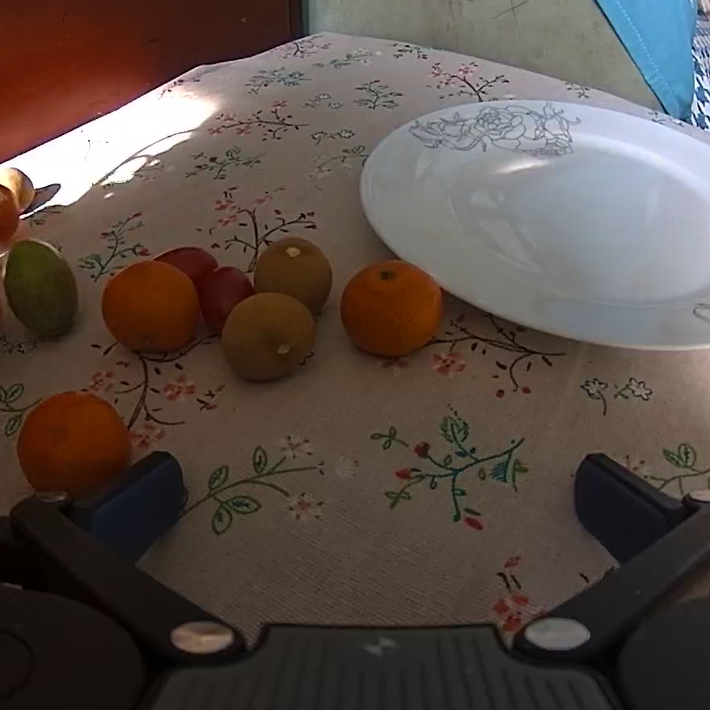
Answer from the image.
### Would the white plate at pixel (577, 221) be on the right or left hand side of a person facing the camera head-on?
Left.

### Would the white plate at pixel (577, 221) appear on the right or left if this photo were shown unmirrored?
Right.

